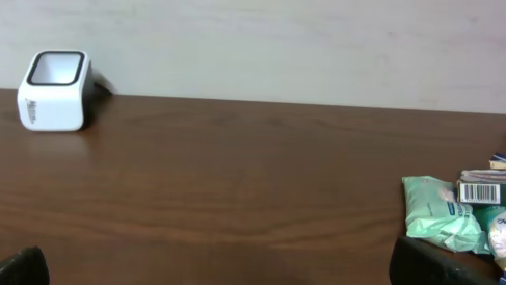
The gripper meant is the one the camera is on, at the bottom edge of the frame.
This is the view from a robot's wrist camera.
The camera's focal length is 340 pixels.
How should I move, left or right, to get my gripper in line with the pale green packet at pixel (442,222)?
a. left
b. right
Answer:
b
Say the depth of the white barcode label.
a. 33.2 centimetres
b. 19.4 centimetres
Answer:
a
side-to-side offset of the white barcode label from fingertips
a. 26.3 centimetres left
b. 26.3 centimetres right
Answer:
b
How much more forward travel do the fingers need to be level with the pale green packet at pixel (442,222)?
a. 11.9 centimetres
b. 19.2 centimetres
Answer:
b
